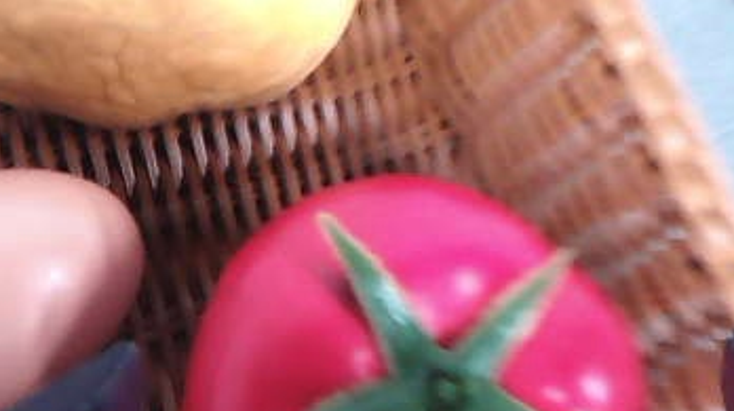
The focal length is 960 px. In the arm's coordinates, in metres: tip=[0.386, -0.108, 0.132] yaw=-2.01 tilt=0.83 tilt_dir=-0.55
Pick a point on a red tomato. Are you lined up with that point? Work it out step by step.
Red tomato: at (416, 407)
Going straight down, the gripper lands at: (429, 397)
Gap right in the image ≈ -0.002 m
Gap up in the image ≈ -0.001 m
Image right, in the arm's axes = (cos(yaw), sin(yaw)) = (cos(-2.01), sin(-2.01)) = (-0.425, -0.905)
Image up, in the arm's axes = (-sin(yaw), cos(yaw)) = (0.905, -0.425)
Move = gap right * image right + gap up * image up = -0.002 * (-0.425, -0.905) + (-0.001) * (0.905, -0.425) = (0.000, 0.002) m
New position = tip + move = (0.386, -0.108) + (0.000, 0.002) = (0.386, -0.106) m
Distance to move = sqrt(0.000^2 + 0.002^2) = 0.002 m
Lined up (within 0.02 m)? 0.002 < 0.02, so yes
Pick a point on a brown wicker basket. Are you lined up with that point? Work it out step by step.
Brown wicker basket: at (557, 28)
Going straight down, the gripper lands at: (429, 397)
Gap right in the image ≈ 0.030 m
Gap up in the image ≈ 0.082 m
Image right, in the arm's axes = (cos(yaw), sin(yaw)) = (cos(-2.01), sin(-2.01)) = (-0.425, -0.905)
Image up, in the arm's axes = (-sin(yaw), cos(yaw)) = (0.905, -0.425)
Move = gap right * image right + gap up * image up = 0.030 * (-0.425, -0.905) + 0.082 * (0.905, -0.425) = (0.061, -0.062) m
New position = tip + move = (0.386, -0.108) + (0.061, -0.062) = (0.447, -0.170) m
Distance to move = sqrt(0.061^2 + (-0.062)^2) = 0.087 m
Lined up (within 0.02 m)? 0.087 >= 0.02, so no
